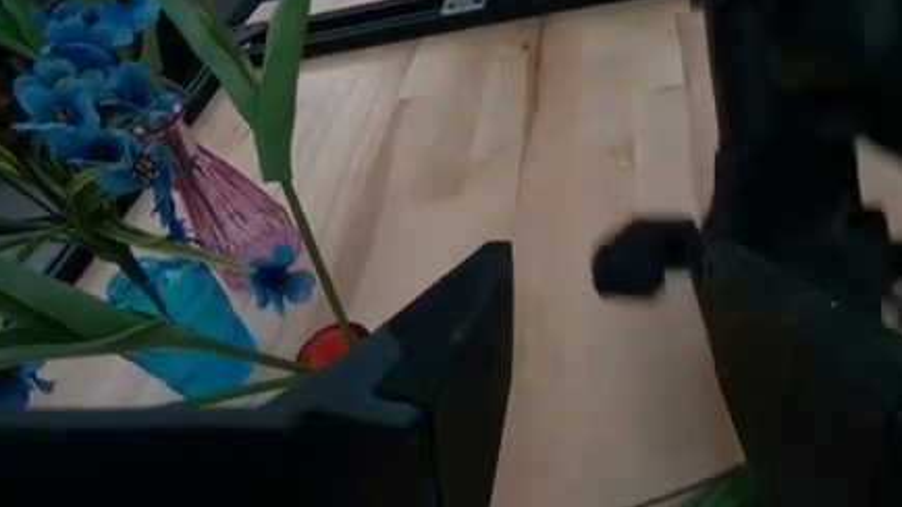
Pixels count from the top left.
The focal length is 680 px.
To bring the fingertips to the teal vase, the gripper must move 23.7 cm to the left, 21.9 cm down and 25.8 cm forward.
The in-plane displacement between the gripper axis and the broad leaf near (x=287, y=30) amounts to 11.7 cm to the left and 1.3 cm up.
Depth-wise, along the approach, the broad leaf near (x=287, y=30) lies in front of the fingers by 17.3 cm.
